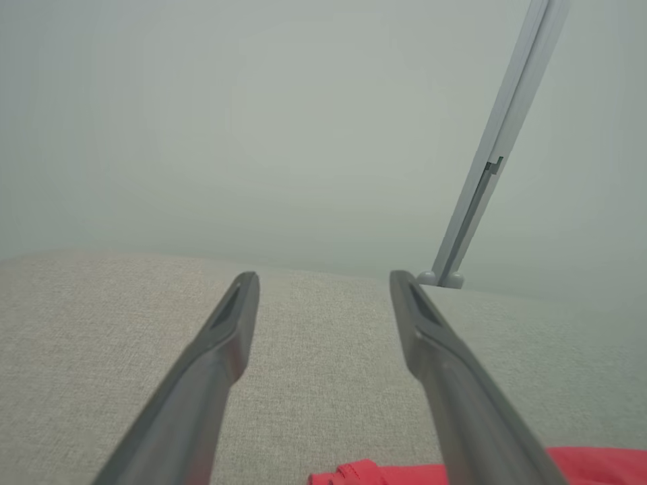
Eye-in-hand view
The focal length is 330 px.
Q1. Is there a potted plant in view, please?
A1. No, there is no potted plant in view.

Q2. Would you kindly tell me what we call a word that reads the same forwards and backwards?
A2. A palindrome

Q3. Check which of point (x=499, y=50) and point (x=75, y=459) is farther from the camera.
A3. Point (x=499, y=50).

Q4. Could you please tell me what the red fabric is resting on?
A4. The greyish textured surface

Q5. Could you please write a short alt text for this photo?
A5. Two gripper fingers reach over a greyish surface with red fabric in front and a pale wall behind.

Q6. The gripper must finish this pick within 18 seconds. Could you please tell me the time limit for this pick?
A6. The time limit for this pick is 18 seconds.

Q7. Depth order question: does point (x=433, y=197) come after point (x=71, y=267) going away from the camera? Yes or no?
A7. yes

Q8. Tell me if the garment at (x=643, y=464) is nearer to the camera than 0.5 m. Yes or no?
A8. yes

